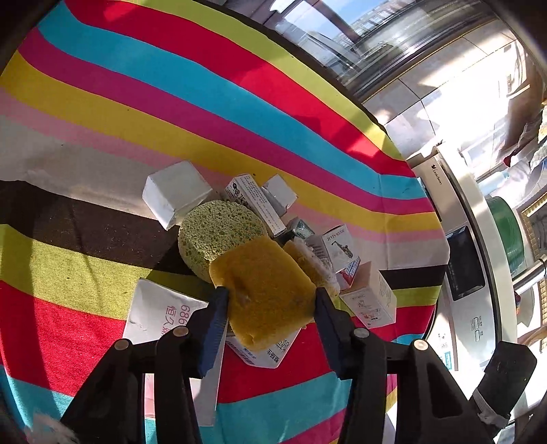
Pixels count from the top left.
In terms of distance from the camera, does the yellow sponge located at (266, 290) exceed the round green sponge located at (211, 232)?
No.
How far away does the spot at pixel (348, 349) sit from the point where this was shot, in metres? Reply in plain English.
Looking through the camera, the spot at pixel (348, 349) is about 0.069 metres away.
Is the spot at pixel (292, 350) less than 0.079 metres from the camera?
No.
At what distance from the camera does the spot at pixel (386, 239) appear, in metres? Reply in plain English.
In this image, the depth of the spot at pixel (386, 239) is roughly 0.417 metres.
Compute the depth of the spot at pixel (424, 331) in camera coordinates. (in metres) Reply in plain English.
From the viewpoint of this photo, the spot at pixel (424, 331) is 0.337 metres away.
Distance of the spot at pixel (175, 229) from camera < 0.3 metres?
Yes.
